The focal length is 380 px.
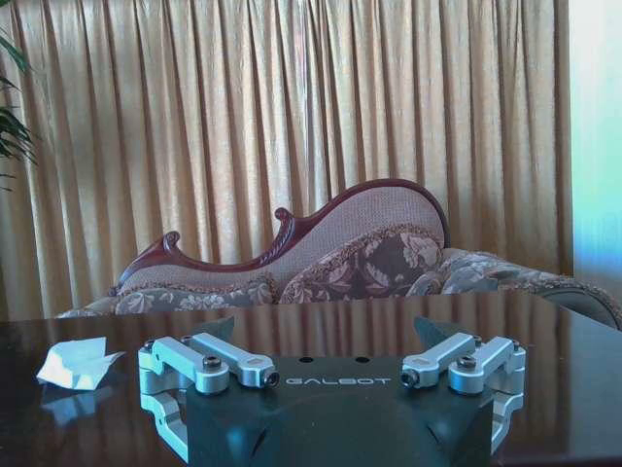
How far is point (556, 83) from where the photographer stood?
2331 millimetres

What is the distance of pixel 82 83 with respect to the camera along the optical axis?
7.664 feet

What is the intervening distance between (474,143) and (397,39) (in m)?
0.816

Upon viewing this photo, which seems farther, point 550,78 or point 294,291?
point 550,78

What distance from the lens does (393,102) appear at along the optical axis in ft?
7.847

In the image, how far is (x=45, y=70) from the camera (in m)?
2.319

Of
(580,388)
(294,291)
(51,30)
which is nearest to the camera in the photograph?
(580,388)

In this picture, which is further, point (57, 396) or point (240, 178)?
point (240, 178)

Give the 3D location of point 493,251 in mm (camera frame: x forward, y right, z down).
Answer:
(2404, 1184, 100)

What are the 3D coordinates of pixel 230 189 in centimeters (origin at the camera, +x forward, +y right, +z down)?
(237.4, -47.4, -29.0)

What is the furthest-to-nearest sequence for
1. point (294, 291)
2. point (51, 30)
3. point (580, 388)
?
point (51, 30), point (294, 291), point (580, 388)

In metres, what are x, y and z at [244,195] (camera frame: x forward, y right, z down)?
(2.408, -0.394, -0.257)

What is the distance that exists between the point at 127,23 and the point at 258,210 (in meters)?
1.391

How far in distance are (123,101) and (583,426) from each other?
8.701 ft

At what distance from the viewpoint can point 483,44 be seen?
235.4cm

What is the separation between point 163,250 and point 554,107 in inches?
96.76

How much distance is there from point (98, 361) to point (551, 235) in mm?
2669

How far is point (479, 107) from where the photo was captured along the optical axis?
239.4 cm

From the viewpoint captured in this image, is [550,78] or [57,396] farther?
[550,78]

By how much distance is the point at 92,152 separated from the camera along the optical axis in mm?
2378

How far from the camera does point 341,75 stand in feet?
7.737

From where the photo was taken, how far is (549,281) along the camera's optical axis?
1.036 meters

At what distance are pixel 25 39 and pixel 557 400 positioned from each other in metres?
3.079
